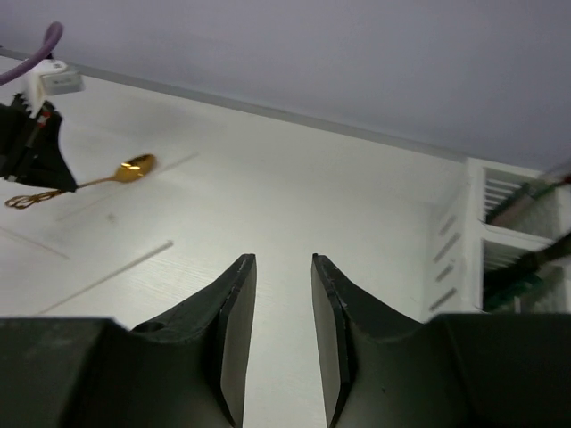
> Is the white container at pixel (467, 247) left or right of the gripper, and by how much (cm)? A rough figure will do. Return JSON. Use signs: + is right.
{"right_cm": 18}
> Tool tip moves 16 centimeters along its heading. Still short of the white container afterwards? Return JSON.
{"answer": false}
